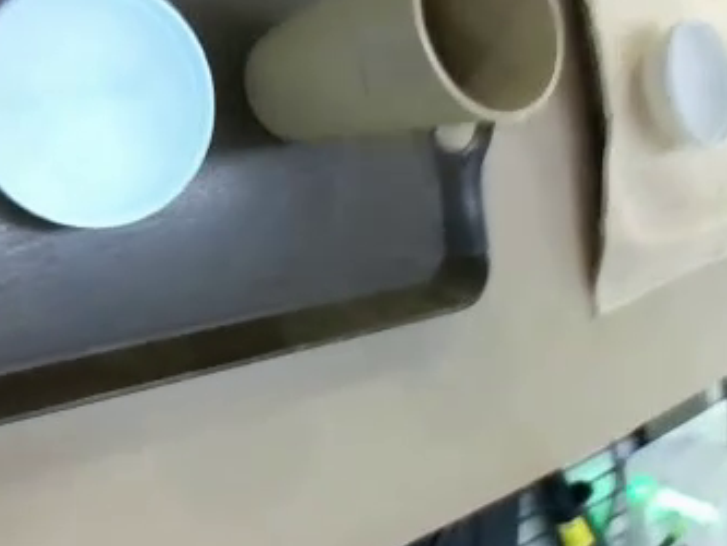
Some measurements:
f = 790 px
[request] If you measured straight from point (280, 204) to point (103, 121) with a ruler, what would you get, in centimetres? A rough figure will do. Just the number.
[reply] 14
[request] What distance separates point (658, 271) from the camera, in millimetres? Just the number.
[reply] 692
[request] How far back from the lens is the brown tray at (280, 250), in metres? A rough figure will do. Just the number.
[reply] 0.48
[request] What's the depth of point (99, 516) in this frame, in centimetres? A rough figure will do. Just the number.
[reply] 41
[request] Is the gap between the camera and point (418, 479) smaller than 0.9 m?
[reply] Yes
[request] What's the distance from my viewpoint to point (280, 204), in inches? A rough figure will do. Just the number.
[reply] 19
